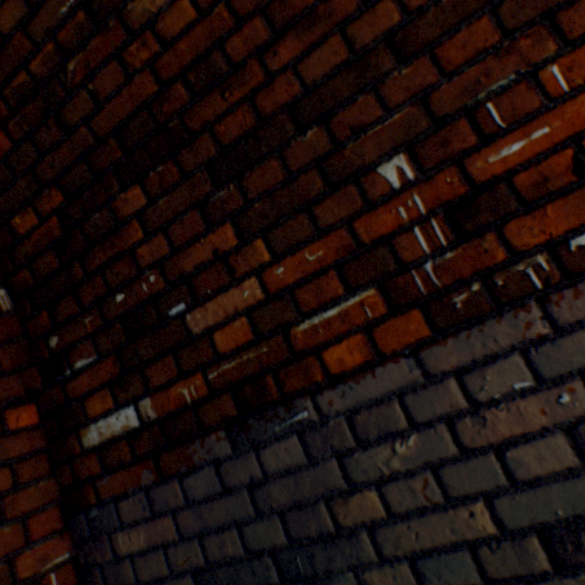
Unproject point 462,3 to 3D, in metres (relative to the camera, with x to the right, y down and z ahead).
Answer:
(0.41, -0.71, 1.18)

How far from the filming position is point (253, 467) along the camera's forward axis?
4.97 ft

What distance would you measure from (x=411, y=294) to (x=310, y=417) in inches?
17.8

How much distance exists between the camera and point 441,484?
1.29m

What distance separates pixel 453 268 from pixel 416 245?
0.34ft

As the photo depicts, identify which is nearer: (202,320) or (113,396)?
(202,320)

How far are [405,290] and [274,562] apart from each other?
871mm

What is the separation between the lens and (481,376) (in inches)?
49.0

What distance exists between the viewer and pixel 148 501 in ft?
5.54

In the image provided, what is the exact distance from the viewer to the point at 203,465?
1590 millimetres

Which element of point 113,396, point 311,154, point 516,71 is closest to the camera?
point 516,71

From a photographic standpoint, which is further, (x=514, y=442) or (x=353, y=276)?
(x=353, y=276)

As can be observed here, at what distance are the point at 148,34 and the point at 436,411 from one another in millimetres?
1363

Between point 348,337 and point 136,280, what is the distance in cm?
76

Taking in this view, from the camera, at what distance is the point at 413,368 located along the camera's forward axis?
1308 millimetres

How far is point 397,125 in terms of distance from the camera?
127 cm

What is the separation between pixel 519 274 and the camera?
47.1 inches

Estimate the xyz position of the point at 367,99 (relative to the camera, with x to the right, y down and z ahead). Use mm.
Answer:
(196, -518, 1290)

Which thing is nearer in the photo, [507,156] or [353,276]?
[507,156]

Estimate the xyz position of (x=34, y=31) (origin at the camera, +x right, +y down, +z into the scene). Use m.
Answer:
(-0.86, -0.87, 1.50)

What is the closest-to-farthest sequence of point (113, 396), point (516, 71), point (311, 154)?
point (516, 71) → point (311, 154) → point (113, 396)

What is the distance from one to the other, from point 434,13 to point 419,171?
0.39 m

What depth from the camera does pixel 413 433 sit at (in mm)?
1316
